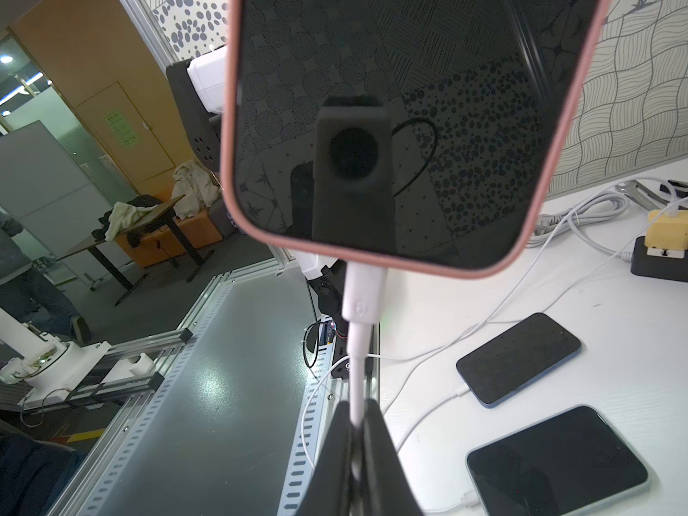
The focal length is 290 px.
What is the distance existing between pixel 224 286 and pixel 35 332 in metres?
0.436

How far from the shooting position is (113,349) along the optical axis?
82.7 centimetres

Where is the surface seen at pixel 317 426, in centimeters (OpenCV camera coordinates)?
(-3.7, 22.9, 42.8)

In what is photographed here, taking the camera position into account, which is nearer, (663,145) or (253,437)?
(253,437)

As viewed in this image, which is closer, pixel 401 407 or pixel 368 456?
pixel 368 456

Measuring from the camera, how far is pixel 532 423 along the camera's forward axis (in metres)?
0.320

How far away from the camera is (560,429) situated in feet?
0.994

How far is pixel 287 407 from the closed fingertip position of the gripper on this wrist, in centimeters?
43.1

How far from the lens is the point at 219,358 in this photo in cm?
64.9

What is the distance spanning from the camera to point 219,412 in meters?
0.529

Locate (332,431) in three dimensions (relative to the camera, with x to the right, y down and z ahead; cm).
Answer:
(-0.3, 4.4, 7.9)

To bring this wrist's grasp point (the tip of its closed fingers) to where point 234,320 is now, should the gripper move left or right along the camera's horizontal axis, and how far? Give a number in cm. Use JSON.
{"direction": "left", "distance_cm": 28.0}

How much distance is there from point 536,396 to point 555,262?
231 millimetres

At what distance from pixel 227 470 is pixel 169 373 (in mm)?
334

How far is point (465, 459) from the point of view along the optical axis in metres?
0.325

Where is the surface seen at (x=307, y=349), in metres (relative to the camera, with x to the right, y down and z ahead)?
(-0.069, 0.162, 0.558)

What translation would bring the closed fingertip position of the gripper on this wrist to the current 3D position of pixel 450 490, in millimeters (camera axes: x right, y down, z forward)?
(112, 186, 217)

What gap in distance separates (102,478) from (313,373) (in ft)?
1.332

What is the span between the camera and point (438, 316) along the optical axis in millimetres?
492

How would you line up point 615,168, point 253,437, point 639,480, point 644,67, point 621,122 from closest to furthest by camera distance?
point 639,480
point 253,437
point 644,67
point 621,122
point 615,168

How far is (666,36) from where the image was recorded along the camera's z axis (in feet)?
1.642

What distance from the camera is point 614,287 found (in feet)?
1.308

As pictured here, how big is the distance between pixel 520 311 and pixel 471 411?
16.8 cm

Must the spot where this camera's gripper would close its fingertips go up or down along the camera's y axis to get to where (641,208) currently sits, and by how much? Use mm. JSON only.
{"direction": "up", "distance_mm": 128}

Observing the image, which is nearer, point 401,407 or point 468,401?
point 468,401

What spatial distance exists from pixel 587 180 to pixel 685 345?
468mm

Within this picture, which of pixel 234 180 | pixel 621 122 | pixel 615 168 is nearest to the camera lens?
pixel 234 180
